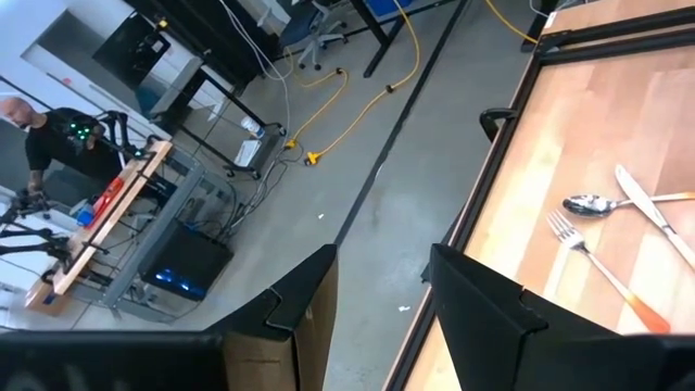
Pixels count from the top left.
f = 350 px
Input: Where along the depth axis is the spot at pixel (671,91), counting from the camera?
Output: 0.568 m
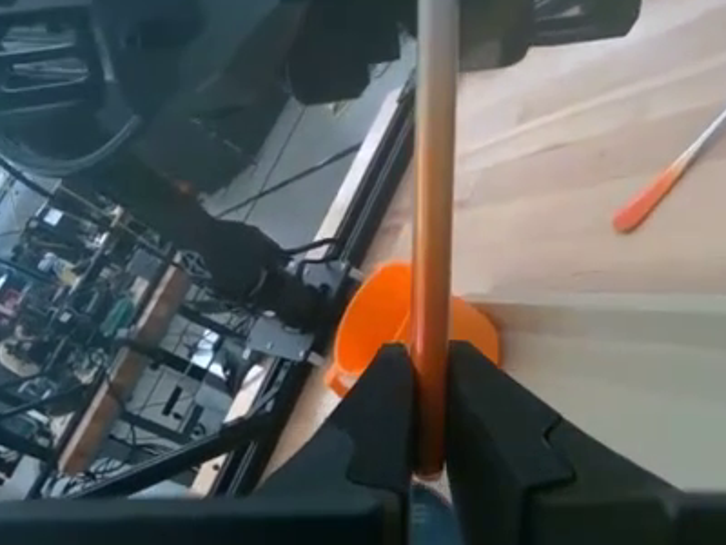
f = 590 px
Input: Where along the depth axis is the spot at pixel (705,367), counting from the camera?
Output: 0.286 m
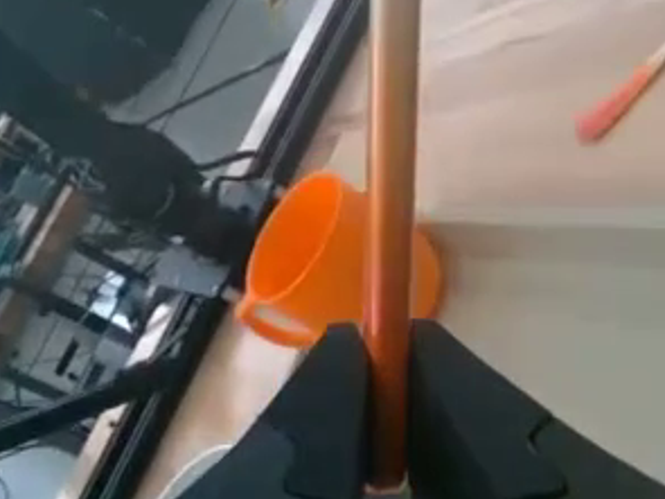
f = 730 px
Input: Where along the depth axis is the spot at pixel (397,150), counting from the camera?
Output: 0.089 m
